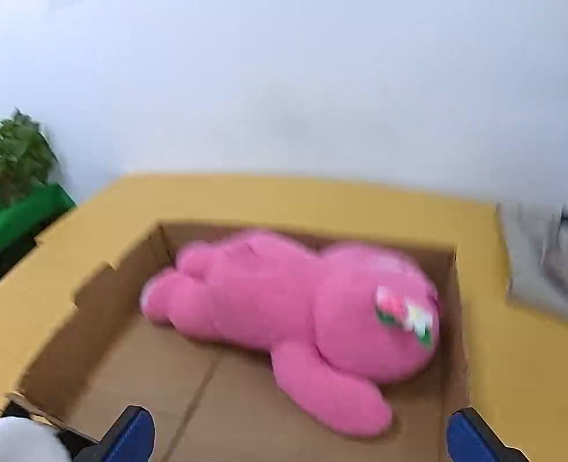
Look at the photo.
(1) How far away does the point at <357, 228> sit from the point where this was shot?
1. 676 mm 2. 1119 mm 3. 1851 mm 4. 3062 mm
Solution: 1
(2) What's the length of the vector from the point at <107, 363> to the point at <523, 128>?
1. 1710 mm 2. 934 mm 3. 279 mm 4. 510 mm
Solution: 2
(3) How much is the distance from the point at <156, 215> to the point at <357, 228>?
1. 314 mm 2. 451 mm 3. 219 mm
Solution: 2
